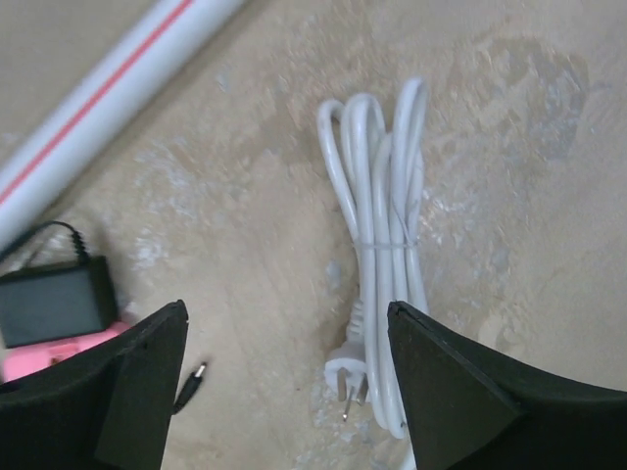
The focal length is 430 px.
Question: Tell me how far into the scene the point at column 406, row 350 sits, measured from the camera.
[A] 10.4 inches
[B] 5.1 inches
[C] 2.5 inches
[D] 1.2 inches
Answer: [B] 5.1 inches

Question: What is the depth value of the point at column 269, row 294?
[A] 9.2 inches
[B] 6.3 inches
Answer: [A] 9.2 inches

Question: Give me the direct distance from the point at column 406, row 350 to the point at column 472, row 303.
[A] 2.5 inches
[B] 5.4 inches
Answer: [B] 5.4 inches

Question: How far away from the viewer does the point at column 270, row 172 sit?
[A] 18.5 inches
[B] 4.2 inches
[C] 8.8 inches
Answer: [C] 8.8 inches

Question: Tell me the distance from the camera to the point at column 352, row 446.
[A] 10.1 inches
[B] 6.2 inches
Answer: [A] 10.1 inches

Question: Give the depth of the point at column 32, row 426 relative to the camera.
[A] 2.3 inches
[B] 4.9 inches
[C] 10.5 inches
[D] 22.4 inches
Answer: [A] 2.3 inches

Question: What's the distance from my viewpoint to the point at column 463, row 43?
[A] 25.0 inches
[B] 8.9 inches
[C] 12.5 inches
[D] 17.7 inches
Answer: [B] 8.9 inches

Question: What is the true 3D distance from the point at column 463, row 43 to the point at column 32, row 426?
[A] 5.2 inches
[B] 9.5 inches
Answer: [B] 9.5 inches

